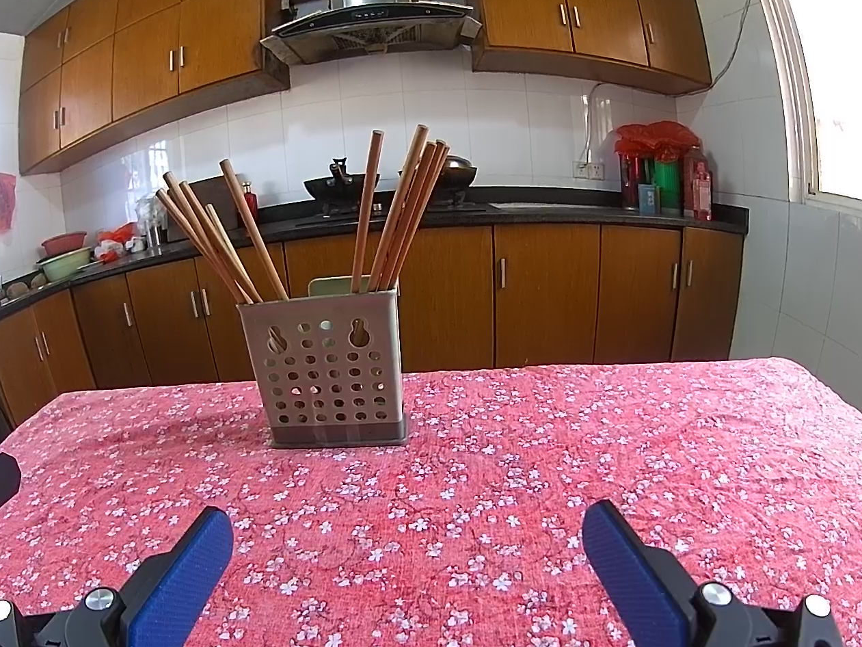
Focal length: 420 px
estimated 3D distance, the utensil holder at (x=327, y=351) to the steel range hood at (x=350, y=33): 167.2 centimetres
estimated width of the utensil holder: 12.7 centimetres
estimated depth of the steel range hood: 124.6 centimetres
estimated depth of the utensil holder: 33.8 centimetres
